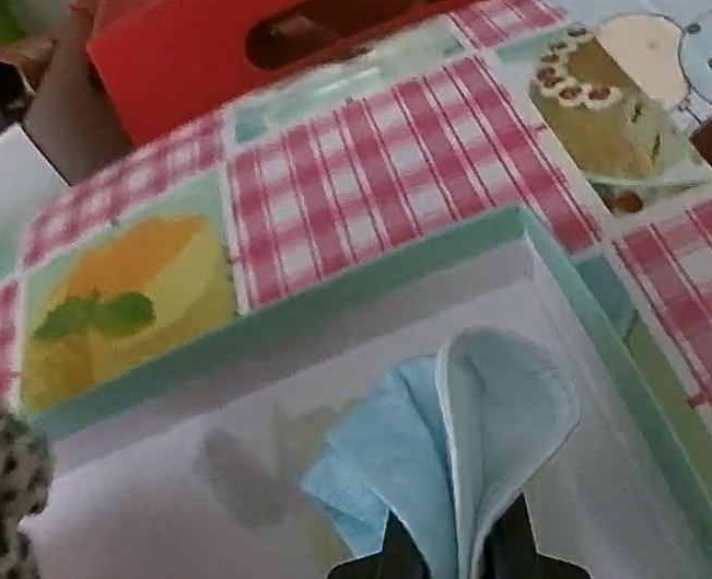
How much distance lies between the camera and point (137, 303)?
0.268 metres

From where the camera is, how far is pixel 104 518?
0.208 m

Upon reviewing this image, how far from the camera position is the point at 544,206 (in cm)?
22.3

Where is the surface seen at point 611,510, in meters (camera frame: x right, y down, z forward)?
(0.063, 0.055, 0.152)

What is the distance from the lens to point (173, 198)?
0.298 meters

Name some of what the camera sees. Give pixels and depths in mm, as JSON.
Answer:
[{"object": "light blue cloth", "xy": [448, 433], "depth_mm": 106}]

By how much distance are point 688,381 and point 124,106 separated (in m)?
0.358

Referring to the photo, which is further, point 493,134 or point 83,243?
point 83,243

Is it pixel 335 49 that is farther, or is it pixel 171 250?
pixel 335 49

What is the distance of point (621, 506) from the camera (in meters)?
0.152

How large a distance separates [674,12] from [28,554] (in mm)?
309

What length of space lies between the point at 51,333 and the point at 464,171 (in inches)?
7.50

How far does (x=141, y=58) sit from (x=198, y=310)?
212 mm

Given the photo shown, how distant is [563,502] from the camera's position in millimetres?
158

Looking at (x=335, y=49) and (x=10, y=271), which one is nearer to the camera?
(x=10, y=271)

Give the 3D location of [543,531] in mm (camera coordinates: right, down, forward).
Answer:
(46, 61, 156)

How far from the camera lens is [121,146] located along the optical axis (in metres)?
0.469

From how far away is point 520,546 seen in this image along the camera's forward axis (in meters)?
0.094
